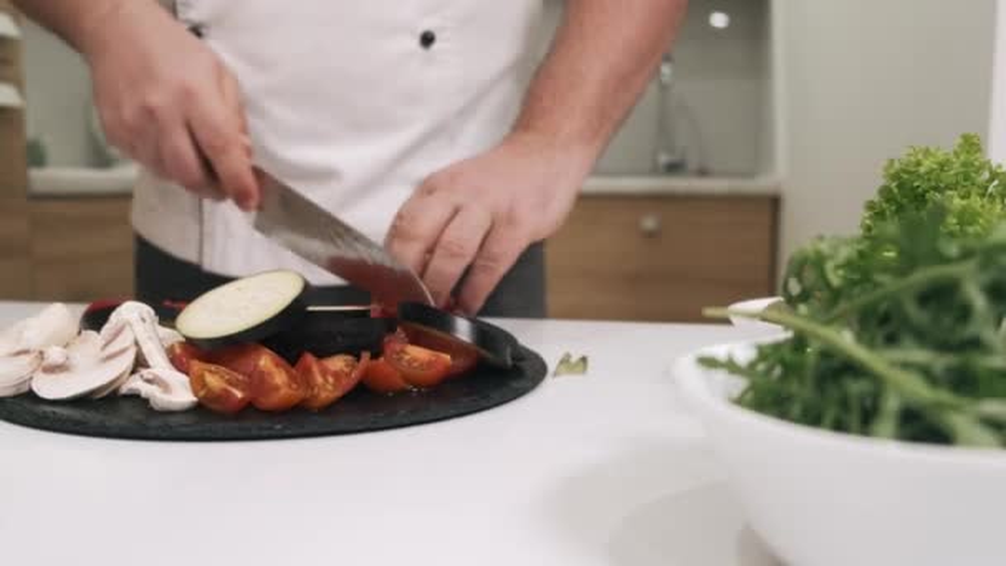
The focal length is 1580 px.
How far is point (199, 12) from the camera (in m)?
1.475
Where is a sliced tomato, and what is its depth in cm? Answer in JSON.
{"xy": [445, 346], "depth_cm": 106.3}
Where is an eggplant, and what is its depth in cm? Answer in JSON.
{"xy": [245, 310], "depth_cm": 104.3}
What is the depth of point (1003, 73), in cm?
152.2
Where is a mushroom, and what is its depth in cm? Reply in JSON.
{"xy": [153, 359], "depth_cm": 102.6}
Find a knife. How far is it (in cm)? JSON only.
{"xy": [335, 245], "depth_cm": 118.7}
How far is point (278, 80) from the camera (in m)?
1.470
